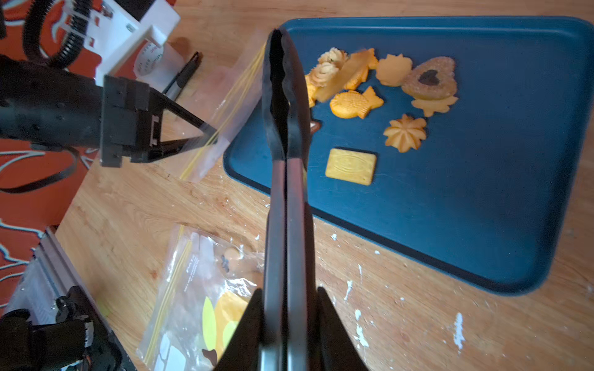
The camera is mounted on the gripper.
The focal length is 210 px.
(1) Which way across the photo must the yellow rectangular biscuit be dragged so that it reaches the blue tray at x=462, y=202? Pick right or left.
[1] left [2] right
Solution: [2]
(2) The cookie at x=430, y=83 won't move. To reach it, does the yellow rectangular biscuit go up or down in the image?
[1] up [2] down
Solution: [1]
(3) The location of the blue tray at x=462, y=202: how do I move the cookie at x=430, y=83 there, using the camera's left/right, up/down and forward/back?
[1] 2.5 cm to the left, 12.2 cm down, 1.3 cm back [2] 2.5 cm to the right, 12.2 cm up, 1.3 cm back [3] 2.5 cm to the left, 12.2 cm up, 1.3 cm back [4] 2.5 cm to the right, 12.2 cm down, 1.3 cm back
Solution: [4]
